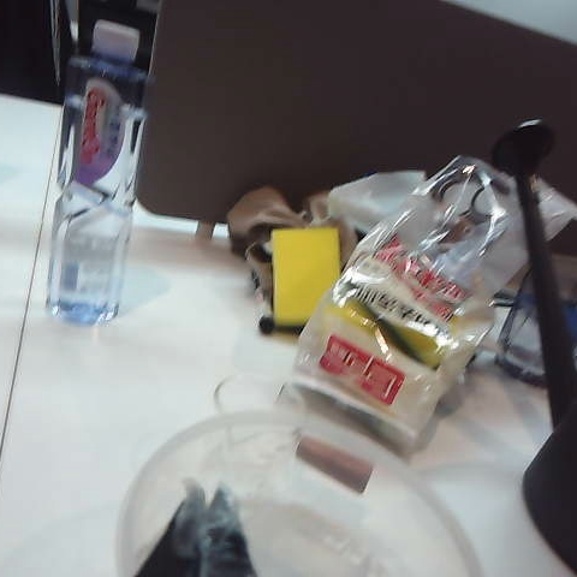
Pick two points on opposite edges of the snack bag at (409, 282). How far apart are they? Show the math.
Real size ≈ 12.8 cm
Endpoints: (356, 248), (486, 332)
Size in the image = √((486 - 356)² + (332 - 248)²) = 155 px
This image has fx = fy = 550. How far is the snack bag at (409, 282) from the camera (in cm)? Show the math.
Depth = focal length × real size / size in the image = 550 × 12.8 / 155 = 45.4 cm
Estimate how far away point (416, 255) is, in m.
0.500
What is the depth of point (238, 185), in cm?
69.3
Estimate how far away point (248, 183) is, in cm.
69.3
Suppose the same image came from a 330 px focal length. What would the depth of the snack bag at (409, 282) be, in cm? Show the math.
Depth = focal length × real size / size in the image = 330 × 12.8 / 155 = 27.3 cm
